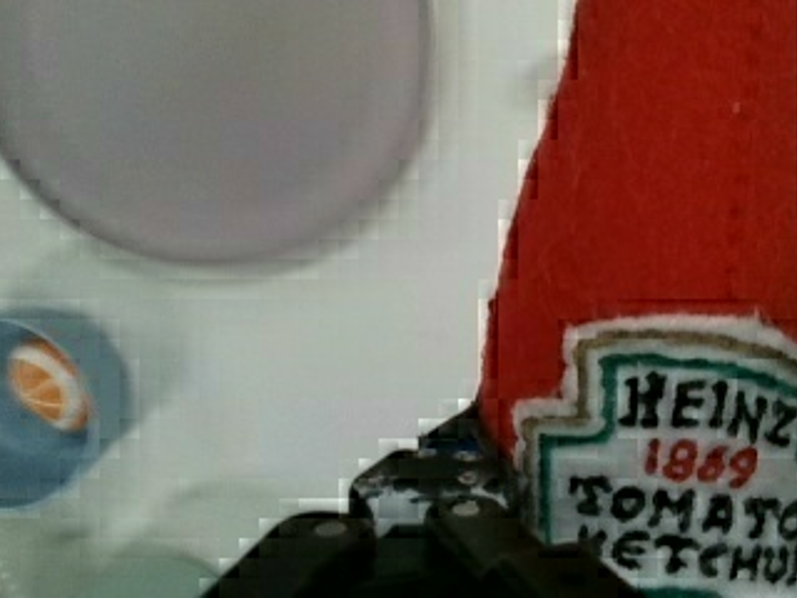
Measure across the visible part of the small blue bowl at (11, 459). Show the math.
Actual span ≈ 10.0 cm
Opposite edges: (34, 310), (34, 504)
Span in the image = 504 - 310 = 194 px
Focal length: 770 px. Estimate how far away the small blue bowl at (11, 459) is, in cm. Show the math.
Depth = focal length × actual span / span in the image = 770 × 10.0 / 194 = 39.7 cm
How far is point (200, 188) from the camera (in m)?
0.396
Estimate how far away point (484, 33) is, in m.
0.390
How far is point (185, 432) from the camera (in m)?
0.406
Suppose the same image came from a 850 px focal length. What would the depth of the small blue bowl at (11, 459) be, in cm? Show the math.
Depth = focal length × actual span / span in the image = 850 × 10.0 / 194 = 43.8 cm
